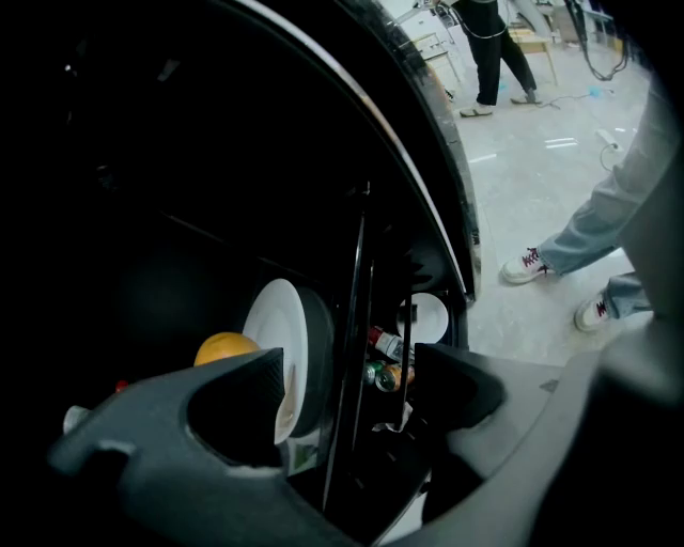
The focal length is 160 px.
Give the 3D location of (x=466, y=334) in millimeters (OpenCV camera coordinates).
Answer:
(477, 247, 519)

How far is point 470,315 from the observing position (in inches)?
21.69

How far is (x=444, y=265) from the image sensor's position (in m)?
0.299

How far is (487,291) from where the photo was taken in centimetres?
53.4

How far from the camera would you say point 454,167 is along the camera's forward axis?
138 mm

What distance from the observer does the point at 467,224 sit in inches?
8.02

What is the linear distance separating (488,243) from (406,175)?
0.741m

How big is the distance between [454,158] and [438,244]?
135 millimetres

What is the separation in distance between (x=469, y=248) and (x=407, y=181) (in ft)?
0.651

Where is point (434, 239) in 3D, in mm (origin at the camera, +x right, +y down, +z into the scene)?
(139, -50, 228)

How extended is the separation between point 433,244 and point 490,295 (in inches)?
21.71

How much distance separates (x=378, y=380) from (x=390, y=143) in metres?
0.441

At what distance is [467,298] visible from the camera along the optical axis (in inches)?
20.61

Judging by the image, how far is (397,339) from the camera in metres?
0.446

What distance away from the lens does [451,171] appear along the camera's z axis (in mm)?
138

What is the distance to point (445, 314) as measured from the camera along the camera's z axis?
1.287 ft

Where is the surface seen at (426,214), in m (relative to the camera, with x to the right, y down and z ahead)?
(0.103, -0.072, 0.182)
